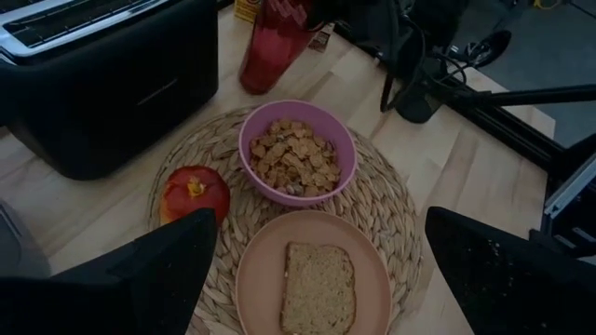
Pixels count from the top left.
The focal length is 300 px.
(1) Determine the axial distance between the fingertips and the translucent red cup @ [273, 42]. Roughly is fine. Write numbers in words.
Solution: three hundred sixty-two millimetres
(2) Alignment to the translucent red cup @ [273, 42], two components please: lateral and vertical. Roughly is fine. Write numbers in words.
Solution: forty-nine millimetres to the left, eighty millimetres up
